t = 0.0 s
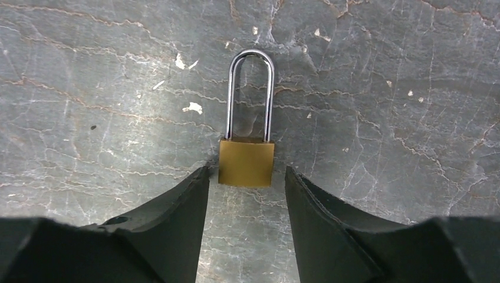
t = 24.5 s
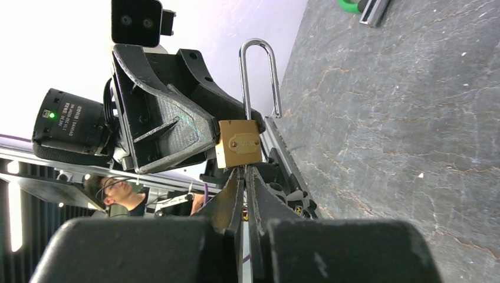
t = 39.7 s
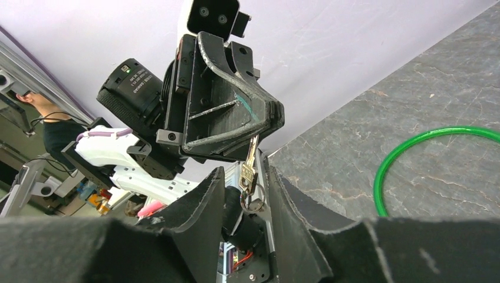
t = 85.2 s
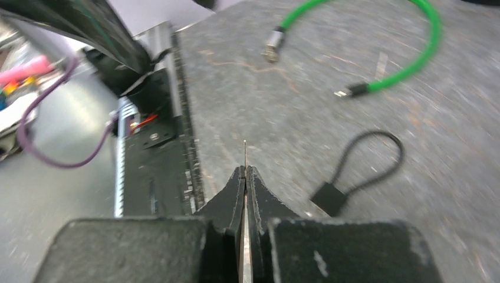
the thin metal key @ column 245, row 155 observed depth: 37.3 cm
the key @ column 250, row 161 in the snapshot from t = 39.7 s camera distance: 14.8 cm
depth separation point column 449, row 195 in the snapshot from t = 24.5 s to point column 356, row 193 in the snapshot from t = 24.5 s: 10.2 cm
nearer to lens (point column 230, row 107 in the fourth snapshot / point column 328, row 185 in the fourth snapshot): Point column 328, row 185 in the fourth snapshot
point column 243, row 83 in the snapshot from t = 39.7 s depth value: 15.8 cm
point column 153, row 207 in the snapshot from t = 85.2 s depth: 36.8 cm
